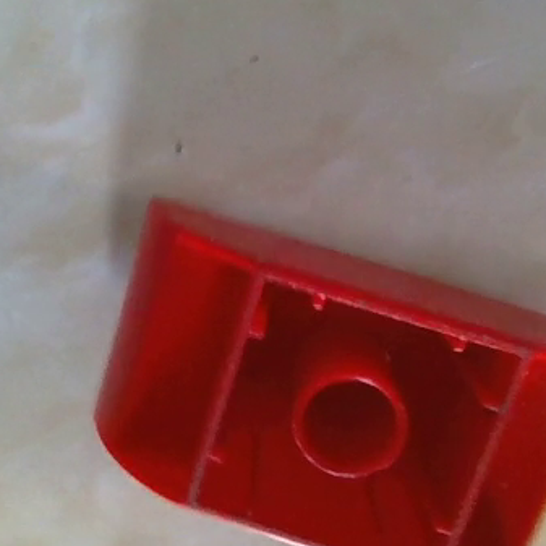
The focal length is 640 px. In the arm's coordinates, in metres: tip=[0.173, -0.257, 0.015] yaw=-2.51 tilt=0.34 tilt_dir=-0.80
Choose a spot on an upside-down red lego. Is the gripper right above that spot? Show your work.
Upside-down red lego: pixel (350, 417)
Spot straight below the gripper: (231, 435)
Offset right in the picture ≈ 0.015 m
Offset up in the picture ≈ 0.009 m
Picture right, in the arm's axes = (cos(yaw), sin(yaw)) = (cos(-2.51), sin(-2.51)) = (-0.807, -0.590)
Picture up, in the arm's axes = (-sin(yaw), cos(yaw)) = (0.590, -0.807)
Move = offset right * picture right + offset up * picture up = 0.015 * (-0.807, -0.590) + 0.009 * (0.590, -0.807) = (-0.007, -0.016) m
Target = tip + move = (0.173, -0.257) + (-0.007, -0.016) = (0.166, -0.273) m
Distance to move = sqrt((-0.007)^2 + (-0.016)^2) = 0.017 m
Lined up (within 0.02 m)? 0.017 < 0.02, so yes
